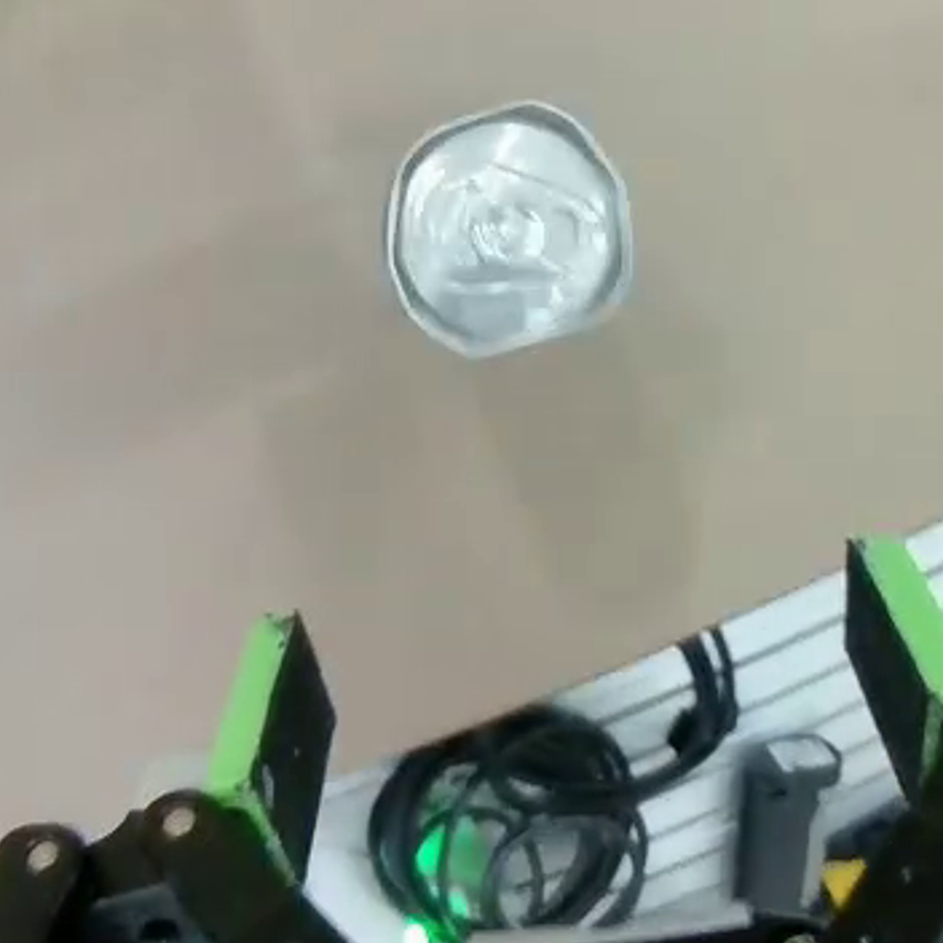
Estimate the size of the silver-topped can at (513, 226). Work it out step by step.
Actual size: about 5.0 cm
Edge pixels: (389, 261), (624, 196)
Size in pixels = sqrt((624 - 389)^2 + (261 - 196)^2) = 244 px
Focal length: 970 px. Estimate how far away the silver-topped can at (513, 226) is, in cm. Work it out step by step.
Distance from the camera = focal length * actual size / size in pixels = 970 * 5.0 / 244 = 19.9 cm
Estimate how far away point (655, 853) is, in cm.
50.8
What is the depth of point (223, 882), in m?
0.088
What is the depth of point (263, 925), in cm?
8.4
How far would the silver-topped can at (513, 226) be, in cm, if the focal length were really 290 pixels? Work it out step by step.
Distance from the camera = focal length * actual size / size in pixels = 290 * 5.0 / 244 = 5.9 cm
